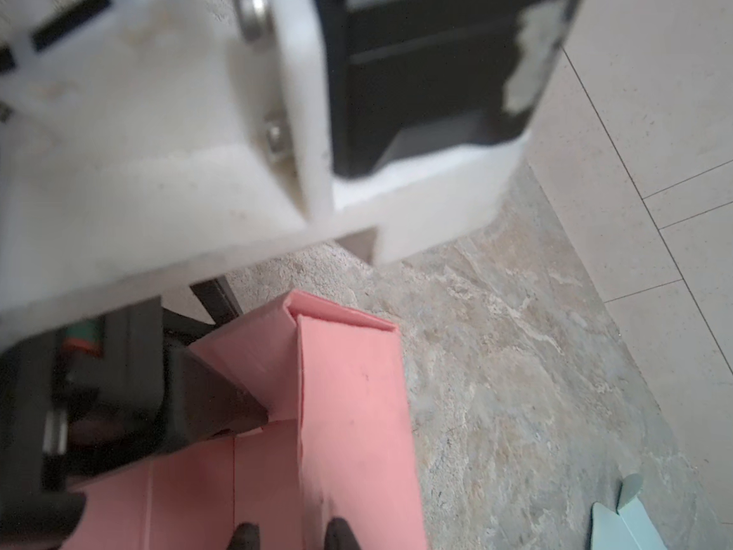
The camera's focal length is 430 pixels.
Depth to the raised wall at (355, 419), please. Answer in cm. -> 11.1 cm.
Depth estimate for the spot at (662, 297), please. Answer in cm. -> Around 58.3 cm.
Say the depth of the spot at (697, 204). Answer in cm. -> The spot at (697, 204) sits about 53.9 cm away.
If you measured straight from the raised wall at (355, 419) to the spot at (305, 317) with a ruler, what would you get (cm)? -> Roughly 2.8 cm in a straight line.
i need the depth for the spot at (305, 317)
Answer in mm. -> It's 106 mm away.
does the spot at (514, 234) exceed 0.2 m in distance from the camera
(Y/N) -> Y
